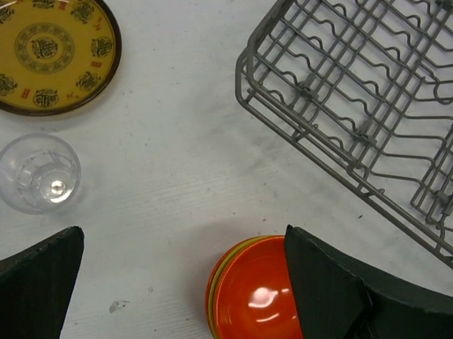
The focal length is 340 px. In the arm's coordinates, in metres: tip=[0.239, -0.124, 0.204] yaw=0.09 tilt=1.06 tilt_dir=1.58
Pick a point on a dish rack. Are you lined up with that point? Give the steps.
Dish rack: at (357, 70)
Going straight down, the gripper lands at: (157, 262)
Error right in the image ≈ 0.227 m
Error up in the image ≈ 0.224 m
Image right, in the arm's axes = (cos(yaw), sin(yaw)) = (cos(0.09), sin(0.09)) = (0.996, 0.090)
Image up, in the arm's axes = (-sin(yaw), cos(yaw)) = (-0.090, 0.996)
Move = error right × image right + error up × image up = 0.227 × (0.996, 0.090) + 0.224 × (-0.090, 0.996) = (0.206, 0.244) m
Target = tip + move = (0.239, -0.124) + (0.206, 0.244) = (0.445, 0.120) m
Distance to move = √(0.206² + 0.244²) = 0.319 m
Lined up (within 0.02 m)? 0.319 ≥ 0.02, so no
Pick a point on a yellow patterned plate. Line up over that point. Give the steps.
Yellow patterned plate: at (36, 47)
Going straight down, the gripper lands at: (157, 262)
Error right in the image ≈ -0.124 m
Error up in the image ≈ 0.202 m
Image right, in the arm's axes = (cos(yaw), sin(yaw)) = (cos(0.09), sin(0.09)) = (0.996, 0.090)
Image up, in the arm's axes = (-sin(yaw), cos(yaw)) = (-0.090, 0.996)
Move = error right × image right + error up × image up = -0.124 × (0.996, 0.090) + 0.202 × (-0.090, 0.996) = (-0.142, 0.190) m
Target = tip + move = (0.239, -0.124) + (-0.142, 0.190) = (0.097, 0.066) m
Distance to move = √((-0.142)² + 0.190²) = 0.237 m
Lined up before moving (within 0.02 m)? 0.237 ≥ 0.02, so no
